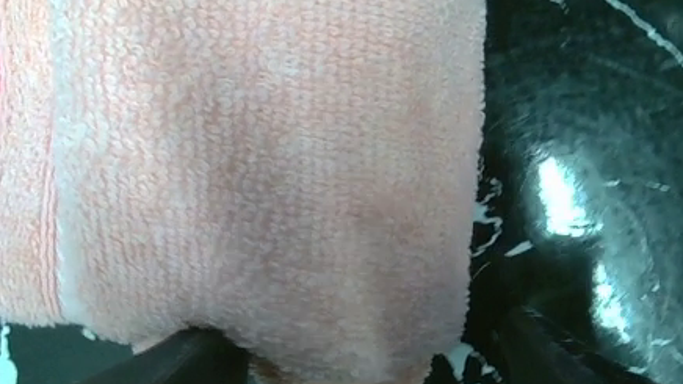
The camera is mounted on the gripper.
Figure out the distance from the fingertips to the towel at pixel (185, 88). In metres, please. About 0.070 meters
